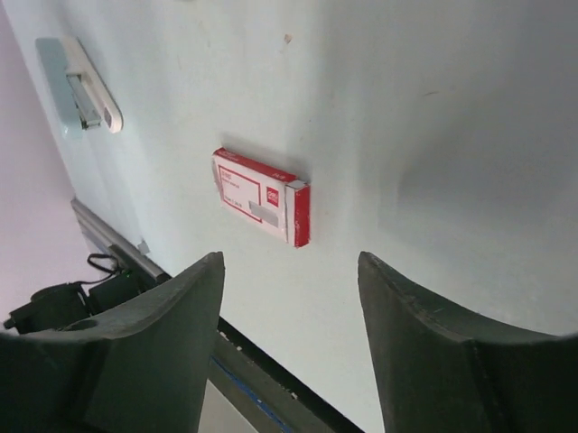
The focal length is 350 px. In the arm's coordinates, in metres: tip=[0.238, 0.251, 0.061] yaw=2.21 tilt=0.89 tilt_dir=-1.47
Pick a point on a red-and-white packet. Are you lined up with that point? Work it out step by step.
Red-and-white packet: pixel (262, 196)
Going straight down, the gripper lands at: (349, 226)
Gap right in the picture ≈ -0.053 m
Gap up in the picture ≈ 0.004 m
Picture right, in the arm's axes = (cos(yaw), sin(yaw)) = (cos(2.21), sin(2.21)) = (-0.597, 0.803)
Picture up, in the arm's axes = (-sin(yaw), cos(yaw)) = (-0.803, -0.597)
Move = gap right × picture right + gap up × picture up = -0.053 × (-0.597, 0.803) + 0.004 × (-0.803, -0.597) = (0.028, -0.045) m
New position = tip + move = (0.238, 0.251) + (0.028, -0.045) = (0.266, 0.206) m
Length of the move = √(0.028² + (-0.045)²) = 0.053 m
Lined up (within 0.02 m)? 0.053 ≥ 0.02, so no
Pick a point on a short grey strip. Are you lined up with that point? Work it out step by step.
Short grey strip: pixel (265, 214)
Going straight down, the gripper lands at: (349, 226)
Gap right in the picture ≈ -0.052 m
Gap up in the picture ≈ -0.008 m (as if seen from straight overhead; perspective puts the point's pixel above the landing spot)
Picture right, in the arm's axes = (cos(yaw), sin(yaw)) = (cos(2.21), sin(2.21)) = (-0.597, 0.803)
Picture up, in the arm's axes = (-sin(yaw), cos(yaw)) = (-0.803, -0.597)
Move = gap right × picture right + gap up × picture up = -0.052 × (-0.597, 0.803) + (-0.008) × (-0.803, -0.597) = (0.037, -0.037) m
New position = tip + move = (0.238, 0.251) + (0.037, -0.037) = (0.275, 0.214) m
Length of the move = √(0.037² + (-0.037)²) = 0.052 m
Lined up (within 0.02 m)? 0.052 ≥ 0.02, so no
